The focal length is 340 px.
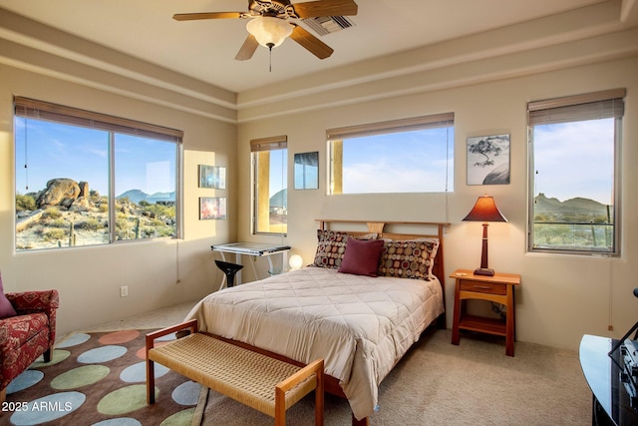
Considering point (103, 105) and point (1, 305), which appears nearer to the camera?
point (1, 305)

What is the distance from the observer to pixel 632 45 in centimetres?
264

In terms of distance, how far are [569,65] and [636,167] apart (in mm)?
1024

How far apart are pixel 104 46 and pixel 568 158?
4597mm

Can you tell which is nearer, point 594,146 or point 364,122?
point 594,146

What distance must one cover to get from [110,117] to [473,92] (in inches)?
154

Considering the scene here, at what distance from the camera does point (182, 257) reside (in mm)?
4496

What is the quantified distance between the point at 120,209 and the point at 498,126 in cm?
421

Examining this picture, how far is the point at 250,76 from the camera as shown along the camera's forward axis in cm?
423

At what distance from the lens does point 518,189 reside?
3209mm

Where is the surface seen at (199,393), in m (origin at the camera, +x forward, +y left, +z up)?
(2.30, 0.82, -1.24)

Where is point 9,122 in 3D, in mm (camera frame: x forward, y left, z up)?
(3027, 2793, 818)

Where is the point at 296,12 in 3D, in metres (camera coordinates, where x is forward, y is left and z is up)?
(2.10, 0.14, 1.25)

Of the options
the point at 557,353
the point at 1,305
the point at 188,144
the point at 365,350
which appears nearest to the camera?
the point at 365,350

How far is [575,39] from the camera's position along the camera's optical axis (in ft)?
9.29

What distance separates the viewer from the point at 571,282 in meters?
2.99

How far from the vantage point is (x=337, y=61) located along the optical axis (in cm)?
376

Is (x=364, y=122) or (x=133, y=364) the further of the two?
(x=364, y=122)

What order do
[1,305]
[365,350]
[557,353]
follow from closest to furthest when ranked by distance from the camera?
[365,350] → [1,305] → [557,353]

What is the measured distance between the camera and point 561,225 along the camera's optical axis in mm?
3135

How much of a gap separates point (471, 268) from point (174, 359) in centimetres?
283

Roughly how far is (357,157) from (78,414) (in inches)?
139

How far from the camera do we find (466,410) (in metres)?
2.11
